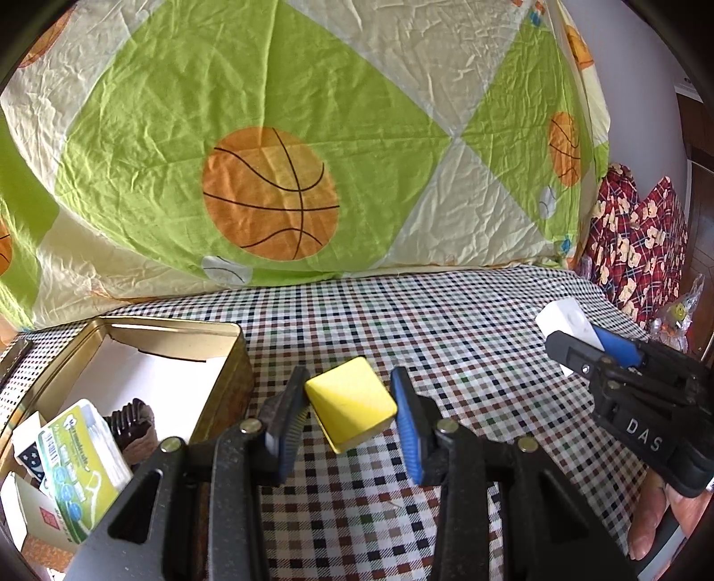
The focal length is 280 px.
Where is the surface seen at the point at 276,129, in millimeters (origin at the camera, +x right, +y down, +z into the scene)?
(-77, -185, 238)

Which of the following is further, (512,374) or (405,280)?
(405,280)

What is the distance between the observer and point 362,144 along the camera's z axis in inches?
10.73

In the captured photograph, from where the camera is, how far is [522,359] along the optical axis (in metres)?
0.24

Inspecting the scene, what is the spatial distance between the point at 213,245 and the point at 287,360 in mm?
162

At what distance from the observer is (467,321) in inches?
11.78

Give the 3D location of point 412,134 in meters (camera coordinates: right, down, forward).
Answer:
(0.078, -0.209, 0.281)

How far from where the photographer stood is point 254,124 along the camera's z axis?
0.23 metres

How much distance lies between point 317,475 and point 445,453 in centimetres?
11.0

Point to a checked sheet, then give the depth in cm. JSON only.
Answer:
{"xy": [446, 322], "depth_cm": 29.6}

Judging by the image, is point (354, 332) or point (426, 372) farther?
point (354, 332)

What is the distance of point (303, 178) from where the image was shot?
0.27 meters

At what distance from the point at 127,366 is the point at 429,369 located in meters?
0.29

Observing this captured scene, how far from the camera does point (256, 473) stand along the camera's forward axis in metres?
0.07

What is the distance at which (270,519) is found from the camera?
0.12 meters

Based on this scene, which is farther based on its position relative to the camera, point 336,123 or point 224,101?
point 336,123

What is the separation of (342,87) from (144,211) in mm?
262

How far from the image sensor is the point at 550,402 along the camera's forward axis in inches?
7.34
